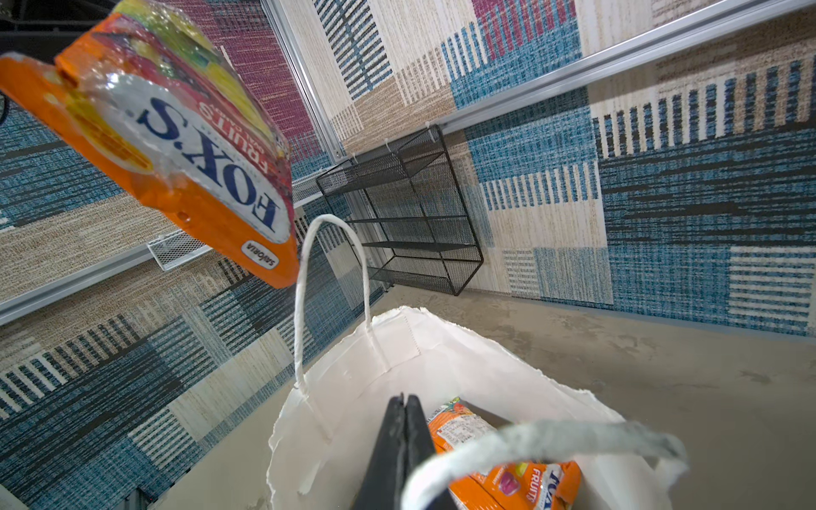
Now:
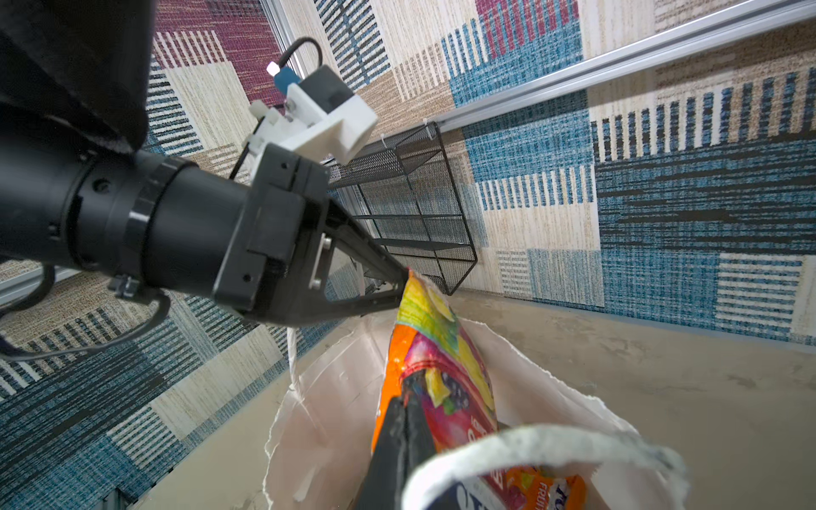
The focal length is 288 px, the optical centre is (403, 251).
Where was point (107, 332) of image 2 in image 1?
[127, 337]
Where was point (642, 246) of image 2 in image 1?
[650, 242]
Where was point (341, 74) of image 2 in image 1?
[345, 82]
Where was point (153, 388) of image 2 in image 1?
[171, 391]
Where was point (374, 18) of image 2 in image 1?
[375, 26]
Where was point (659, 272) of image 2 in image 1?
[669, 268]
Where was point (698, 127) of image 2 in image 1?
[702, 119]
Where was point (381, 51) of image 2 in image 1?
[383, 57]
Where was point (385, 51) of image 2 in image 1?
[387, 58]
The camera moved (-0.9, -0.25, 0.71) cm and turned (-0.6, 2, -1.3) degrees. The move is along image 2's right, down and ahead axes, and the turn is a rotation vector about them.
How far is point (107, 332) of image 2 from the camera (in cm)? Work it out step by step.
Same point in image 1: (127, 337)
Lens distortion: small
Corrected for the turn = (127, 337) rotated by (0.6, -2, 1.3) degrees = (106, 330)
Shift in y = 330 - 332 = -2 px, too small to triangulate
Depth ≈ 54.8 cm
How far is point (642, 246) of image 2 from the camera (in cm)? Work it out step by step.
Same point in image 1: (650, 242)
Lens distortion: small
Corrected for the turn = (650, 242) rotated by (0.6, -2, 1.3) degrees = (633, 245)
Shift in x = 633 - 642 = -9 px, too small to triangulate
Depth ≈ 46.1 cm
